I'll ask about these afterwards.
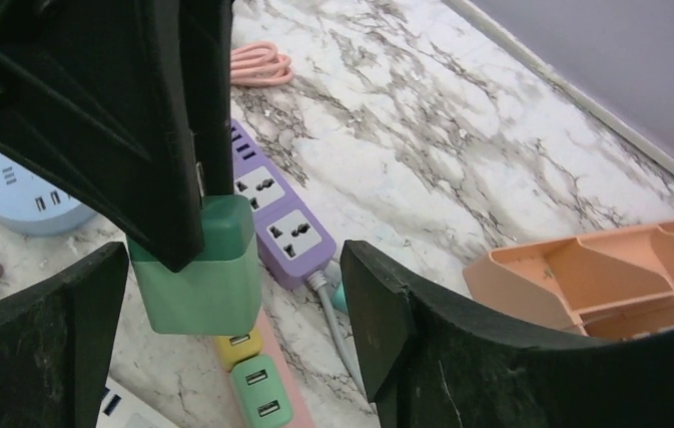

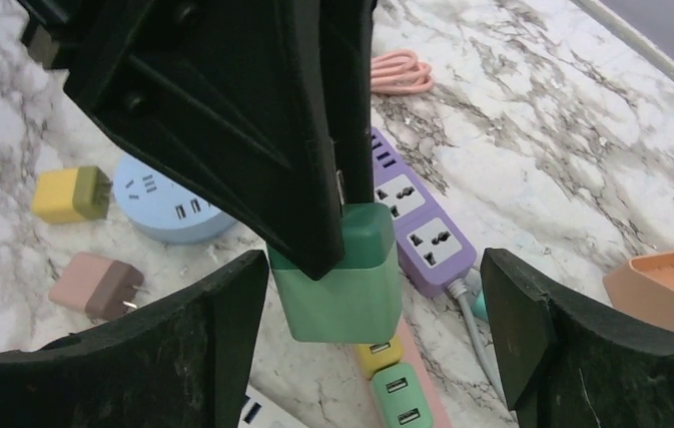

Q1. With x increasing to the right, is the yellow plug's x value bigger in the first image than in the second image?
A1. no

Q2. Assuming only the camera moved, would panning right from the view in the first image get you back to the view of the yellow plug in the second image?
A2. no

